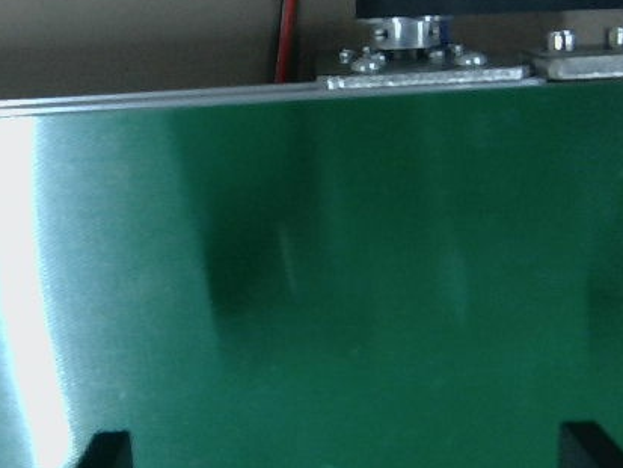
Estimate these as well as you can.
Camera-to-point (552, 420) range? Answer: 18.9 centimeters
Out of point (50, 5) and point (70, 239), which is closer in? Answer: Point (70, 239)
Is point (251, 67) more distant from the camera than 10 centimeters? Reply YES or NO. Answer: YES
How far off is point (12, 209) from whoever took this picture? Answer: 16.6 centimeters
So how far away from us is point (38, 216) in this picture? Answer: 16.7 centimeters
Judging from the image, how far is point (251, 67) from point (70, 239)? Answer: 8.6 centimeters
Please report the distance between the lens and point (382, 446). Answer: 19.0 centimeters
